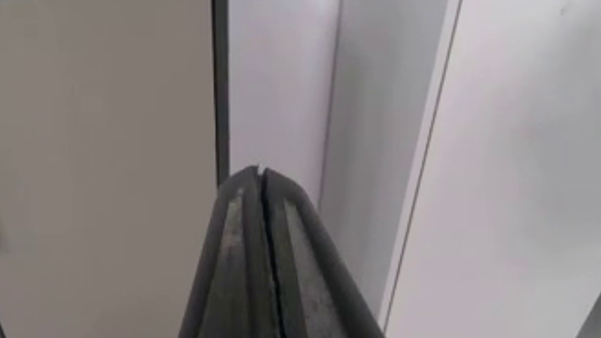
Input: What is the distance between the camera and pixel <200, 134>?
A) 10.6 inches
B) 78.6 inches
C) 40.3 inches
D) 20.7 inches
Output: D) 20.7 inches
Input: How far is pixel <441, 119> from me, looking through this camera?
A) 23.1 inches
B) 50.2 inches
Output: A) 23.1 inches
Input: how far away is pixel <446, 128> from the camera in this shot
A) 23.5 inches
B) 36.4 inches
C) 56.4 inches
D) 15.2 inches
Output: A) 23.5 inches
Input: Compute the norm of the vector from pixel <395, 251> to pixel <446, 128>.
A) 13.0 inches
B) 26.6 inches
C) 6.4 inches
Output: C) 6.4 inches
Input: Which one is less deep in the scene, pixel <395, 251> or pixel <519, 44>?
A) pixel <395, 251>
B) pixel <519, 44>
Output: B) pixel <519, 44>
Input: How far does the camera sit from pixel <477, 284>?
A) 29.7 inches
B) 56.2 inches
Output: A) 29.7 inches
